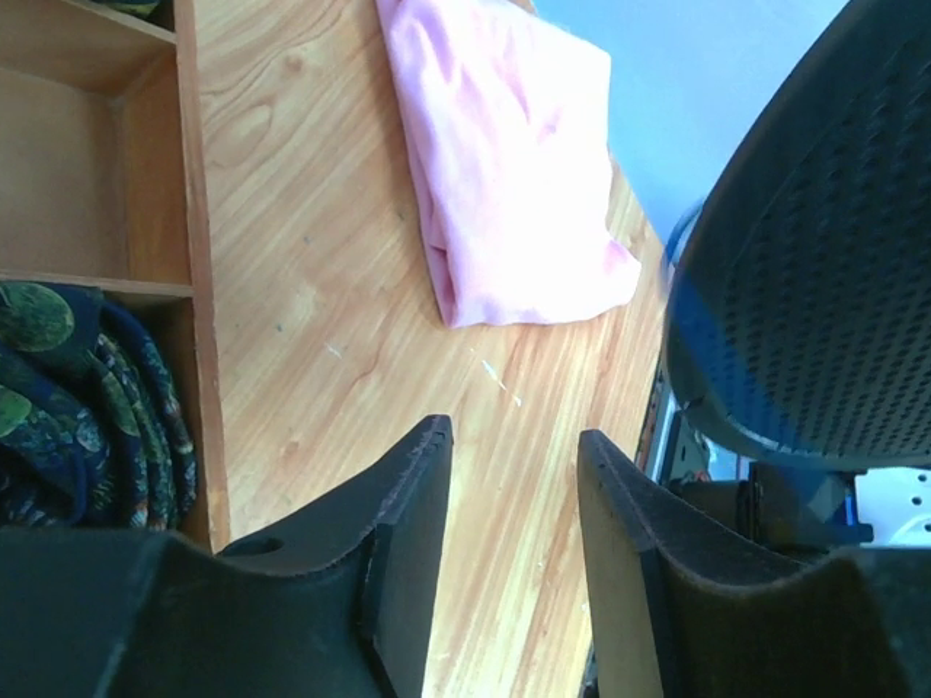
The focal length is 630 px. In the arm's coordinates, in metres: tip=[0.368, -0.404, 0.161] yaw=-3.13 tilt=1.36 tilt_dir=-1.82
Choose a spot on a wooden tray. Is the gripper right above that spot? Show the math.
Wooden tray: at (48, 175)
Going straight down, the gripper lands at: (216, 486)
Gap right in the image ≈ -0.080 m
Gap up in the image ≈ 0.090 m
Image right, in the arm's axes = (cos(yaw), sin(yaw)) = (cos(-3.13), sin(-3.13)) = (-1.000, -0.012)
Image up, in the arm's axes = (-sin(yaw), cos(yaw)) = (0.012, -1.000)
Move = gap right × image right + gap up × image up = -0.080 × (-1.000, -0.012) + 0.090 × (0.012, -1.000) = (0.081, -0.089) m
Target = tip + move = (0.368, -0.404) + (0.081, -0.089) = (0.449, -0.493) m
Distance to move = √(0.081² + (-0.089)²) = 0.120 m
Lined up (within 0.02 m)? 0.120 ≥ 0.02, so no
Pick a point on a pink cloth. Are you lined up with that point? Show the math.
Pink cloth: at (498, 79)
Going straight down, the gripper lands at: (216, 486)
Gap right in the image ≈ 0.115 m
Gap up in the image ≈ 0.267 m
Image right, in the arm's axes = (cos(yaw), sin(yaw)) = (cos(-3.13), sin(-3.13)) = (-1.000, -0.012)
Image up, in the arm's axes = (-sin(yaw), cos(yaw)) = (0.012, -1.000)
Move = gap right × image right + gap up × image up = 0.115 × (-1.000, -0.012) + 0.267 × (0.012, -1.000) = (-0.112, -0.268) m
Target = tip + move = (0.368, -0.404) + (-0.112, -0.268) = (0.256, -0.672) m
Distance to move = √((-0.112)² + (-0.268)²) = 0.290 m
Lined up (within 0.02 m)? 0.290 ≥ 0.02, so no
